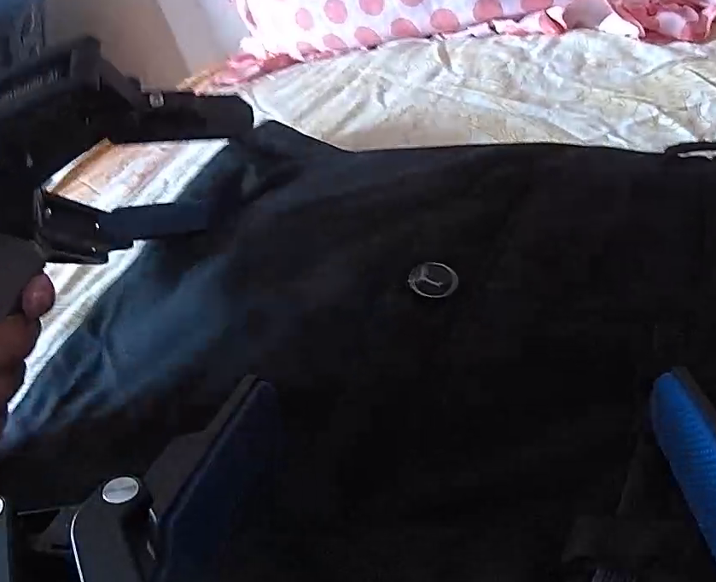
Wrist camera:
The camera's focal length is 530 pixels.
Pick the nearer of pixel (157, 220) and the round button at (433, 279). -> The round button at (433, 279)
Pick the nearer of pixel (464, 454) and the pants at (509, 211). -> Pixel (464, 454)
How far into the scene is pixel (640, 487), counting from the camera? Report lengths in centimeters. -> About 10.1 centimeters
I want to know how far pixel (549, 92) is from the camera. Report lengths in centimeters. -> About 29.8 centimeters
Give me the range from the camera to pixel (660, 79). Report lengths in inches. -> About 10.4 inches
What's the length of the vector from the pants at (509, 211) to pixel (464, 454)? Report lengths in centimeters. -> About 8.7 centimeters
